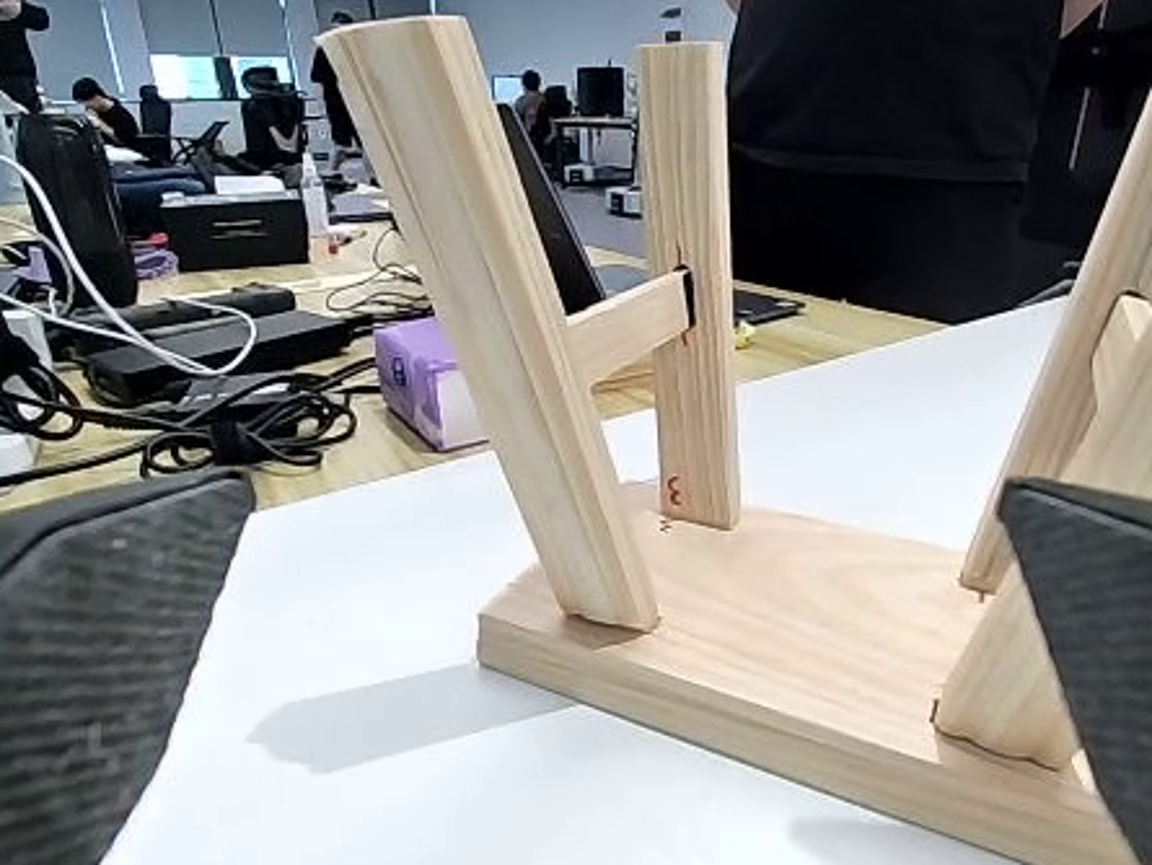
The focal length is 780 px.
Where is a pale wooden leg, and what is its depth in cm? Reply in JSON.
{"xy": [410, 76], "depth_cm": 19.1}
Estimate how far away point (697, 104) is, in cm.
28.2
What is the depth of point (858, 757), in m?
0.24
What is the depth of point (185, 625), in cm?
8.3
